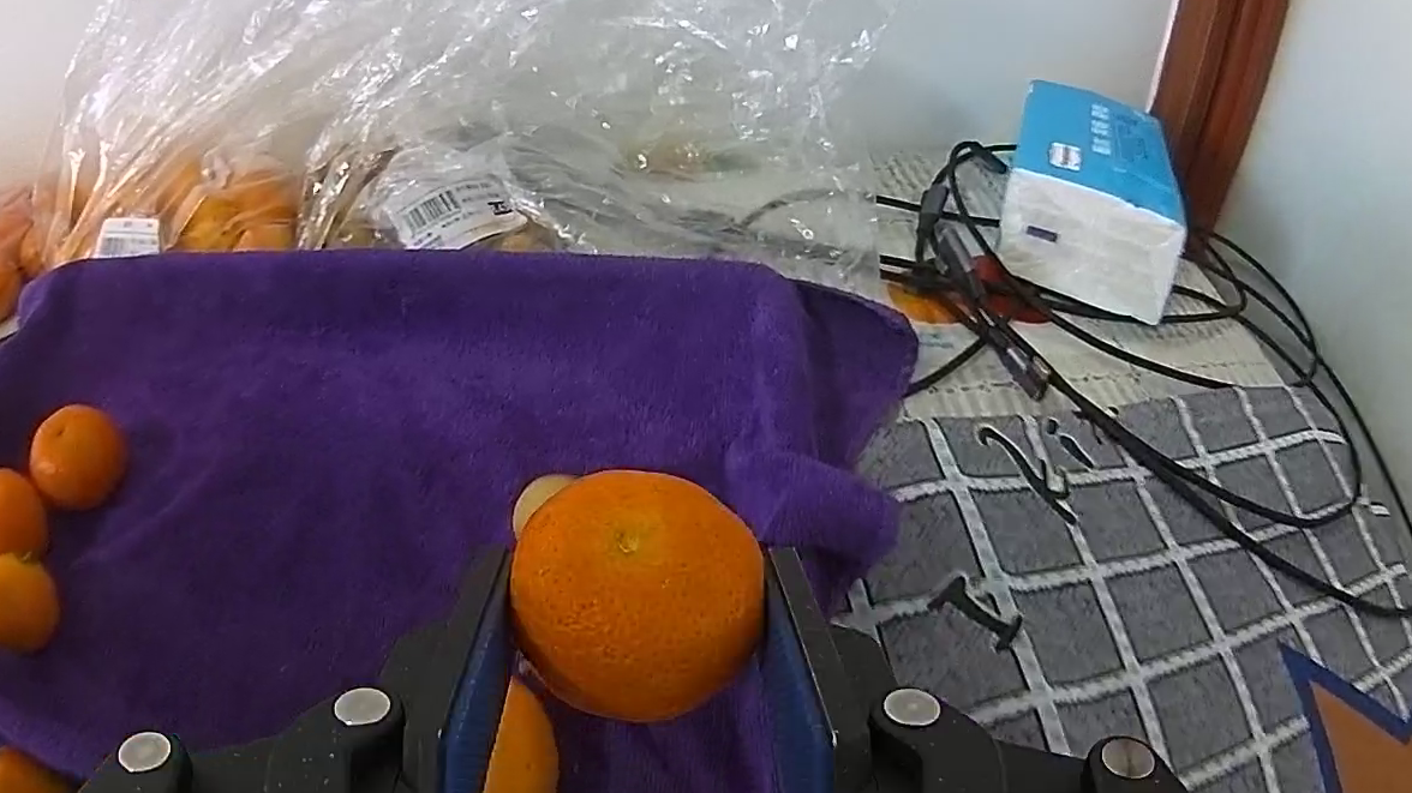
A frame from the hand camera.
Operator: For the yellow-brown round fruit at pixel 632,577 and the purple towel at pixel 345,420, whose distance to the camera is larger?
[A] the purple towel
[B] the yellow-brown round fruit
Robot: [A]
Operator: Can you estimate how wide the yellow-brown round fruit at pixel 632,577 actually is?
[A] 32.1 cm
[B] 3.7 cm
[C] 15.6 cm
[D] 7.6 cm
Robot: [B]
